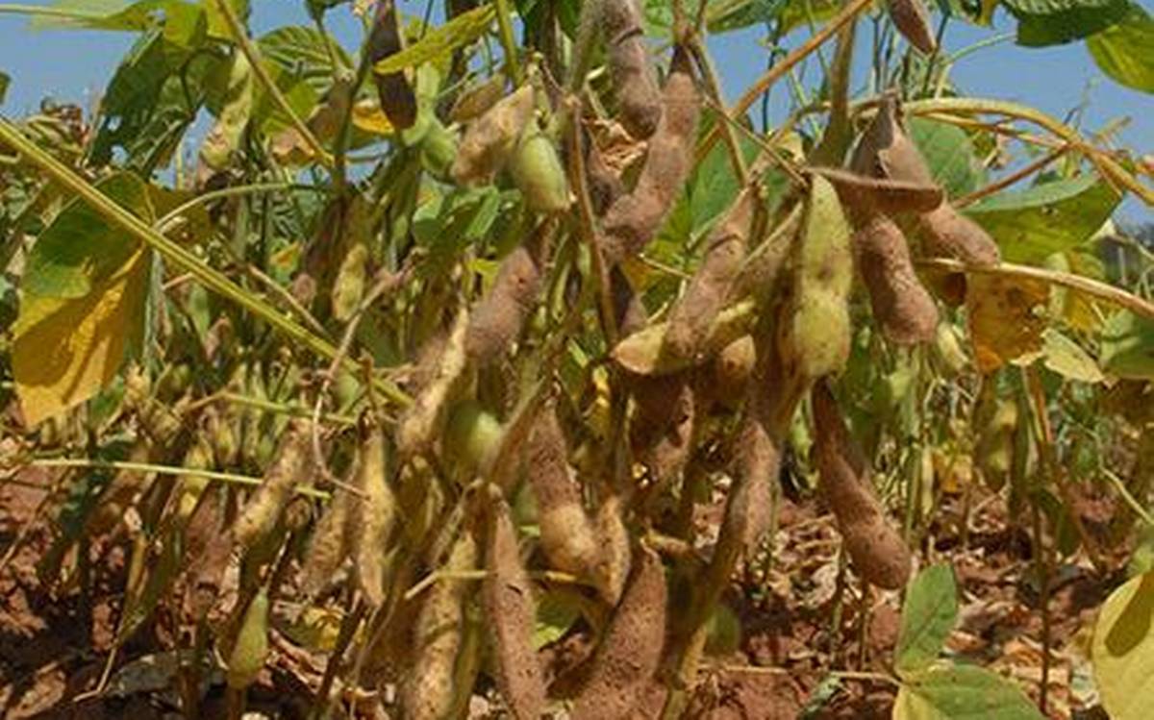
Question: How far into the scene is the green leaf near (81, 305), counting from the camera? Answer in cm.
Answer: Depth: 72.7 cm.

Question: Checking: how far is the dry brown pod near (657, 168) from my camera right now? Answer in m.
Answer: Maybe 0.637 m.

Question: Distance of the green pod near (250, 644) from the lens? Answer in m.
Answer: That's 0.731 m.

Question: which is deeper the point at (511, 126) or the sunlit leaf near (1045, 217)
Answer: The sunlit leaf near (1045, 217) is the farther one.

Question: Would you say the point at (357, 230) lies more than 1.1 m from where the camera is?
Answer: no

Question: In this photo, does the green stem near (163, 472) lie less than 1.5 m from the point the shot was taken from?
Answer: yes

